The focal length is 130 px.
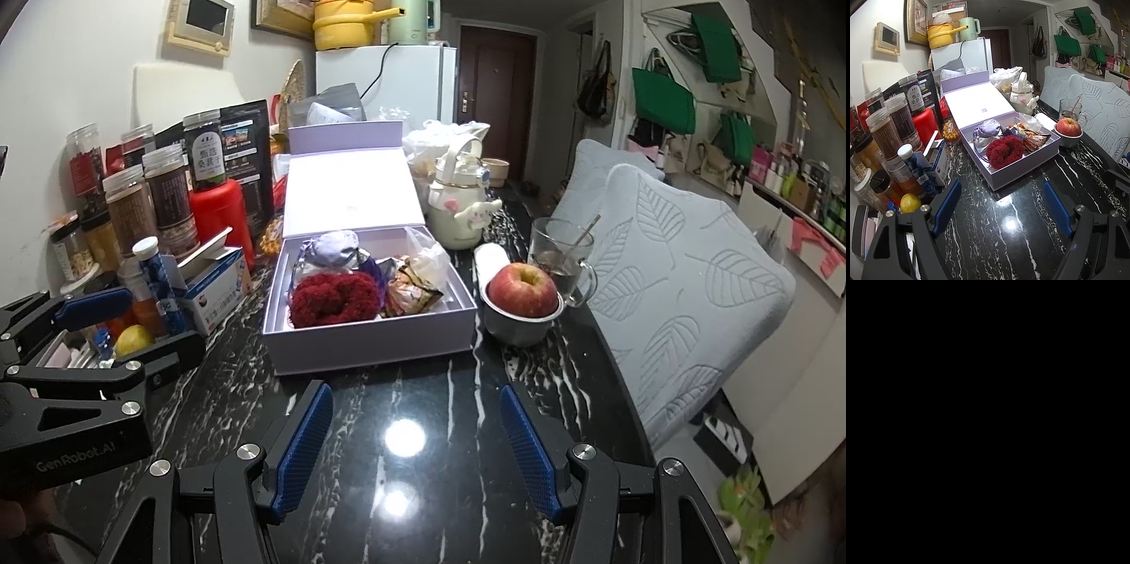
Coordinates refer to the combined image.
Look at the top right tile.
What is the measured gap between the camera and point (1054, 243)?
0.540 ft

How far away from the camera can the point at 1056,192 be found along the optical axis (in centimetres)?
8.4

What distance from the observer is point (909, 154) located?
0.216 metres

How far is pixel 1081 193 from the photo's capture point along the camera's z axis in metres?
0.235

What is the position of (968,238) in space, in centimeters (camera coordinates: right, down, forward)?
(-4.6, 18.8, 20.0)

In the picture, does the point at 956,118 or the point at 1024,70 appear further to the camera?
the point at 1024,70

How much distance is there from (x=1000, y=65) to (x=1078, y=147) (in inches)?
152.40

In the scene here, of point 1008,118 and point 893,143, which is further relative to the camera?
point 1008,118

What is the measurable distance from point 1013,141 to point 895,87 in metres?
0.420

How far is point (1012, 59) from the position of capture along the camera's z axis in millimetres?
3387

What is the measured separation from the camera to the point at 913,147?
0.986 ft

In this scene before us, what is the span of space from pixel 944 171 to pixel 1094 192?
0.389 m

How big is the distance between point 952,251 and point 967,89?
55.6cm

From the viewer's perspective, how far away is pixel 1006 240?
190 mm

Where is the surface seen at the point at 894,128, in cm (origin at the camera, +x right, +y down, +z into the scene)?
(-21.1, -2.7, 23.8)

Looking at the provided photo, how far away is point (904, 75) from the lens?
1.717ft

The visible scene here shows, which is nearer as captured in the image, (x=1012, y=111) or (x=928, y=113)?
(x=928, y=113)
